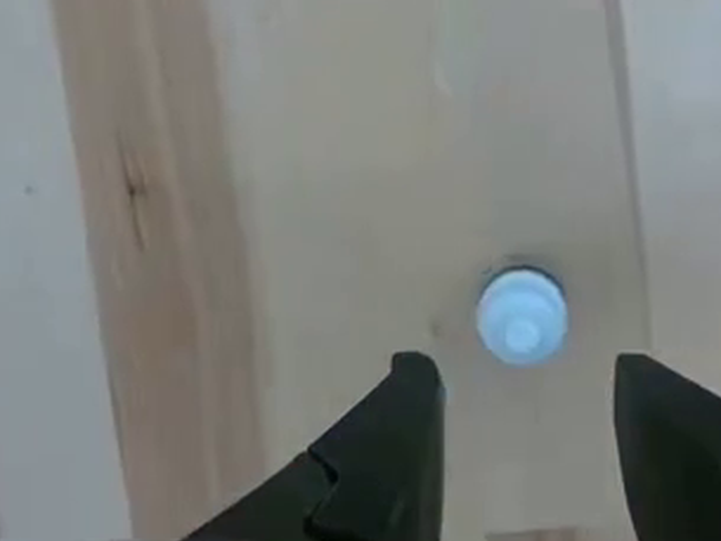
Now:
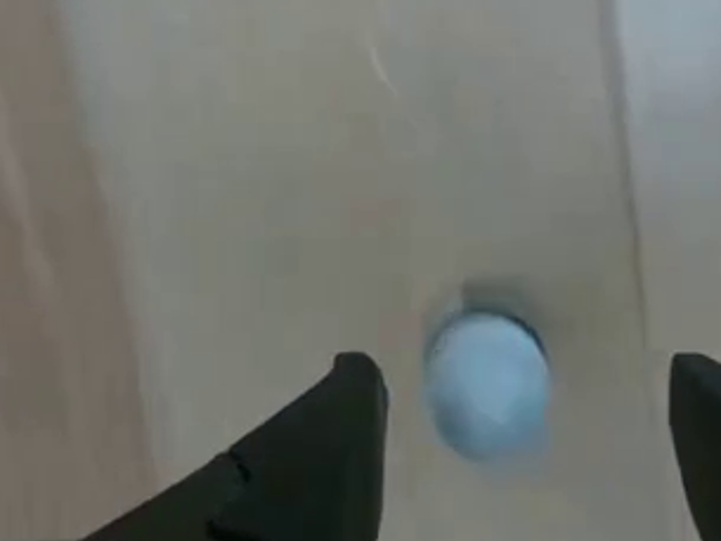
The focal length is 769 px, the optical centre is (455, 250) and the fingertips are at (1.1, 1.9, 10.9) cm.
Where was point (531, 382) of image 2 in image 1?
[556, 327]
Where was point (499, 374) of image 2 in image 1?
[533, 319]
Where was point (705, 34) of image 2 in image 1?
[694, 65]
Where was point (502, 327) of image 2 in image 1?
[536, 280]
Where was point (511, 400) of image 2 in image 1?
[541, 339]
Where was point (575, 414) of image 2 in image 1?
[588, 356]
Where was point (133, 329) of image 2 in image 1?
[253, 282]
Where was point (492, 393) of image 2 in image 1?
[527, 334]
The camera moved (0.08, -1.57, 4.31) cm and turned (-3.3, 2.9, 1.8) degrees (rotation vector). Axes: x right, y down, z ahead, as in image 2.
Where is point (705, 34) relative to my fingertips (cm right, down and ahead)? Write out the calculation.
Match in image 1: (694, 65)
Lens distortion: small
Without the rotation = (694, 65) rotated by (3.3, -2.9, -1.8) degrees = (649, 14)
Disparity in x = 649 − 705 = -56 px
Pixels from centre = 649 − 455 = 194 px
Depth = (focal length × move right − pixels from centre × move ahead) ÷ disparity = (769 × 0.08 − 194 × 4.31) ÷ (-56) = (61.52 − 836.14) ÷ (-56) = -774.62 ÷ (-56) = 13.8 cm
Right of the camera = (x − centre x) × depth ÷ focal length = (705 − 455) × 13.8 ÷ 769 = 4.5 cm
Down from the camera = (y − centre y) × depth ÷ focal length = (34 − 250) × 13.8 ÷ 769 = -3.9 cm
Offset = (right, down, depth) − fingertips = (4.5, -3.9, 13.8) − (1.1, 1.9, 10.9) = (3.4, -5.8, 2.9) cm
Between the fingers? no
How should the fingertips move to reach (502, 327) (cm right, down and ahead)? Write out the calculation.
Match in image 1: (536, 280)
Lens distortion: small
Without the rotation = (536, 280) rotated by (3.3, -2.9, -1.8) degrees = (497, 234)
Disparity in y = 234 − 327 = -93 px
Pixels from centre = 234 − 250 = -16 px
Depth = (focal length × move down − pixels from centre × move ahead) ÷ disparity = (769 × (-1.57) − (-16) × 4.31) ÷ (-93) = (-1207.33 − (-68.96)) ÷ (-93) = -1138.37 ÷ (-93) = 12.2 cm
Right of the camera = (x − centre x) × depth ÷ focal length = (502 − 455) × 12.2 ÷ 769 = 0.7 cm
Down from the camera = (y − centre y) × depth ÷ focal length = (327 − 250) × 12.2 ÷ 769 = 1.2 cm
Offset = (right, down, depth) − fingertips = (0.7, 1.2, 12.2) − (1.1, 1.9, 10.9) = (-0.4, -0.7, 1.3) cm
Between the fingers? no
